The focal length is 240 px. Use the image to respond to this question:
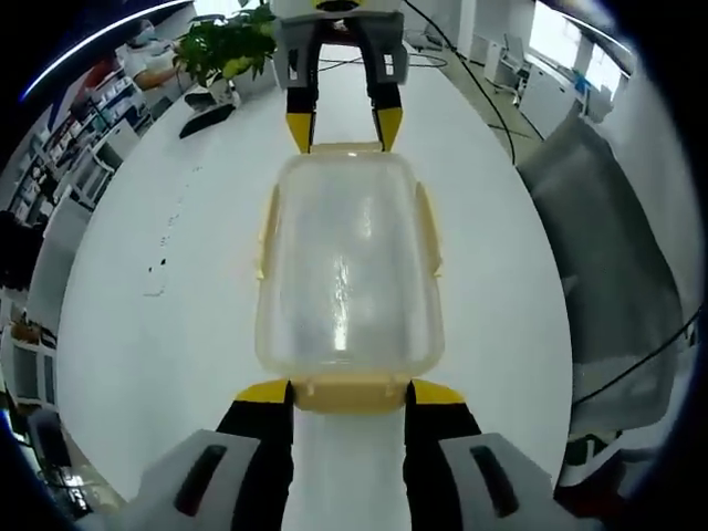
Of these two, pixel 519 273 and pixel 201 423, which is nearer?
pixel 201 423

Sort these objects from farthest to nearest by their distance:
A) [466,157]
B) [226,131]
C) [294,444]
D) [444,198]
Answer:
[226,131] > [466,157] > [444,198] > [294,444]

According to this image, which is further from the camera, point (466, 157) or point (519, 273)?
point (466, 157)

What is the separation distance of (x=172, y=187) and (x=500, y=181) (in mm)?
600

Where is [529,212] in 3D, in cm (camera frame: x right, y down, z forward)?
(26.7, -9.2, 26.6)

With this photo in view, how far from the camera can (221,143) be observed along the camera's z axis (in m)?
0.382

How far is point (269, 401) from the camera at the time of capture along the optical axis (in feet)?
0.278

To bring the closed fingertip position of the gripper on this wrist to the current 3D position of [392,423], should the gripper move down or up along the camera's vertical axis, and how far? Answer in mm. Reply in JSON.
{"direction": "down", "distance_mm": 90}

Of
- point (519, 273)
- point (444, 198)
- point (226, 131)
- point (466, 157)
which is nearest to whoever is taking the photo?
point (519, 273)

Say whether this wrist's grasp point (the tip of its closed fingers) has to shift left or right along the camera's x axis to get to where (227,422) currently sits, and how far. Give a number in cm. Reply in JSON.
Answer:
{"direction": "left", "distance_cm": 4.3}

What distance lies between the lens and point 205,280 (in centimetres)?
25.8

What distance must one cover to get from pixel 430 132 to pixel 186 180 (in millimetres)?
467

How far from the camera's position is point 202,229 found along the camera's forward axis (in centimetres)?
29.1

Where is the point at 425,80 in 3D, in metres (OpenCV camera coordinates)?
(0.205, -0.536, 0.453)

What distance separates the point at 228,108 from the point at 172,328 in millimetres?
562

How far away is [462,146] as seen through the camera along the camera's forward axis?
323mm

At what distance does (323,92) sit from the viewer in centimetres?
43.2

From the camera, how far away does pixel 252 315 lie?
237 millimetres

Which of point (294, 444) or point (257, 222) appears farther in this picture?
point (257, 222)

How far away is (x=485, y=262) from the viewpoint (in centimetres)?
24.2

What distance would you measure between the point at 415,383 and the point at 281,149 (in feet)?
1.270

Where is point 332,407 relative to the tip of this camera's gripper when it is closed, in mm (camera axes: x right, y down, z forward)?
(-7, 18, -18)

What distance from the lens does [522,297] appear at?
0.222 metres

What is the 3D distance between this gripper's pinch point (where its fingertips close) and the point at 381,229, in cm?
11.4

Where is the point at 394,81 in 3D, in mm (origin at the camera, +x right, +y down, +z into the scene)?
(33, -146, 130)

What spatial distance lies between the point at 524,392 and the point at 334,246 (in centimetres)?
25.7

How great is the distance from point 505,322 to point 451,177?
0.210 metres
